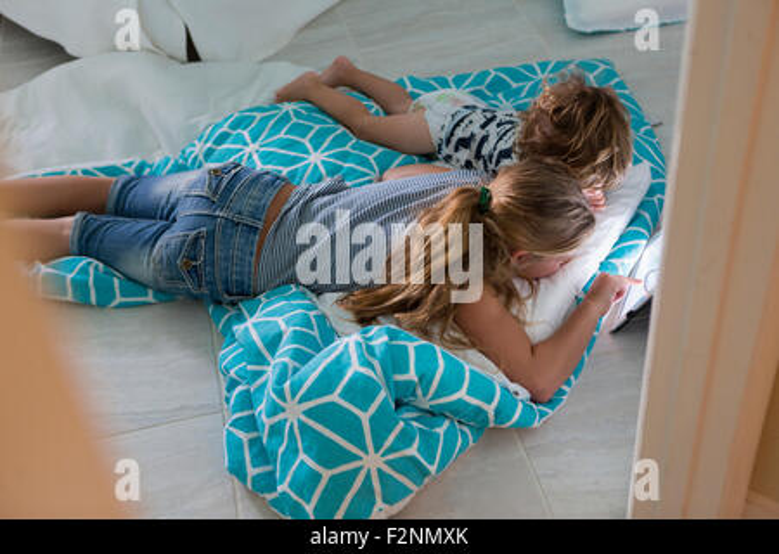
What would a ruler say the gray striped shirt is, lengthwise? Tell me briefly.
I'd say 0.46 meters.
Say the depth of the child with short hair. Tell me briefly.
Roughly 2.70 meters.
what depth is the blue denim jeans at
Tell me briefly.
I'd say 2.45 meters.
